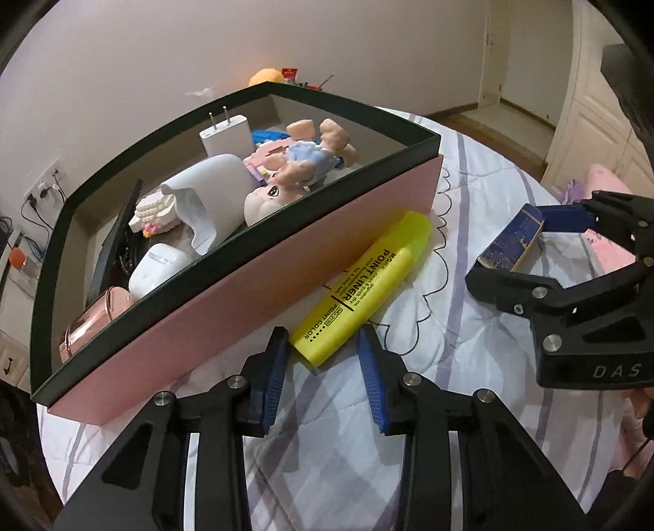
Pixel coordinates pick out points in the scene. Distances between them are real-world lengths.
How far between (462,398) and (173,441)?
0.09 metres

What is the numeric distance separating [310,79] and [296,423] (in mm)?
1351

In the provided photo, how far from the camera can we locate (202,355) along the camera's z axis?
110mm

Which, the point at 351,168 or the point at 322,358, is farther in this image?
the point at 351,168

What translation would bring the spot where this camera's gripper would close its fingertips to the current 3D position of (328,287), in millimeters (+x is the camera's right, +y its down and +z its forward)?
(4, -25, 4)

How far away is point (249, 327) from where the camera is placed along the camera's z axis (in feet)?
0.39

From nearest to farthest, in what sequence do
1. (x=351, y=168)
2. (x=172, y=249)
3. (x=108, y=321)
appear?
(x=108, y=321) → (x=172, y=249) → (x=351, y=168)

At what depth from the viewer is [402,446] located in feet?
0.28

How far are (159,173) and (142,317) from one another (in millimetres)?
229

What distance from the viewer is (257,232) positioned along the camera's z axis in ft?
0.29

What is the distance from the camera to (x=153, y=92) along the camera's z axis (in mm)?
623

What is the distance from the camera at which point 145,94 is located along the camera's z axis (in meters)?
0.60

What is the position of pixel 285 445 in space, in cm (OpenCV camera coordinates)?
(-1.6, 7.9, 9.2)

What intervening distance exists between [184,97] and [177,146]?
834mm

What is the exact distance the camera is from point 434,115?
1740mm

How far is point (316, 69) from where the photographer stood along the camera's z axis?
967 millimetres

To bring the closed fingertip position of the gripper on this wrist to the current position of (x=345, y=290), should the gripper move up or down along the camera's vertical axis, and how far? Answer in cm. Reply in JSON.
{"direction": "up", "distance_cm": 2.4}

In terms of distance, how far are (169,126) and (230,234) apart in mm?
180

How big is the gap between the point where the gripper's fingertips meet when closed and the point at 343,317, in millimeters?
23

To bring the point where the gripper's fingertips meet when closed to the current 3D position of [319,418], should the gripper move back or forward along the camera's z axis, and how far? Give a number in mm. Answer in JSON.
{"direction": "back", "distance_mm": 32}

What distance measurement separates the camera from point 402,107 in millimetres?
1486

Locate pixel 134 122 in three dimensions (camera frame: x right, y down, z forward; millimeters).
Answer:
(-728, -571, 653)

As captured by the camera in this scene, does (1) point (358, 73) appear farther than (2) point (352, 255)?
Yes

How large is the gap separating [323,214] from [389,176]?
3.9cm

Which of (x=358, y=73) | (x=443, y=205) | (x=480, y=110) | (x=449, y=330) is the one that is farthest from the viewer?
(x=480, y=110)

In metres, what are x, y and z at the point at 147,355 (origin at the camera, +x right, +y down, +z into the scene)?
(-0.076, 0.038, 0.086)

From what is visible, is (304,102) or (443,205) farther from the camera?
(304,102)
